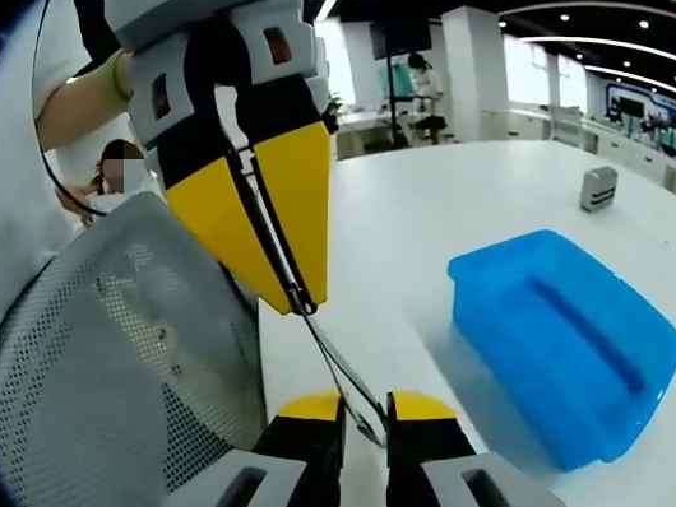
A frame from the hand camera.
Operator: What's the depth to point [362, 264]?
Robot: 11 inches
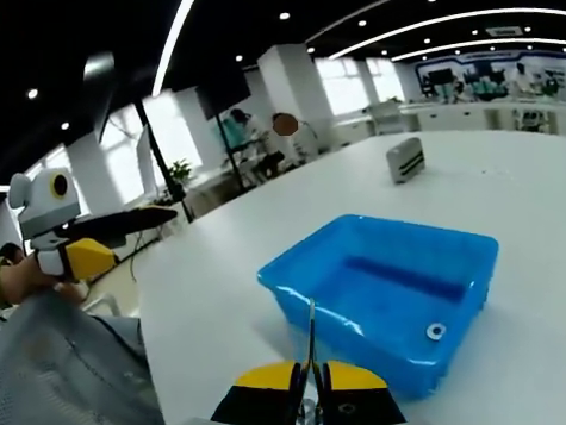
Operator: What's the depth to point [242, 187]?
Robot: 82 inches
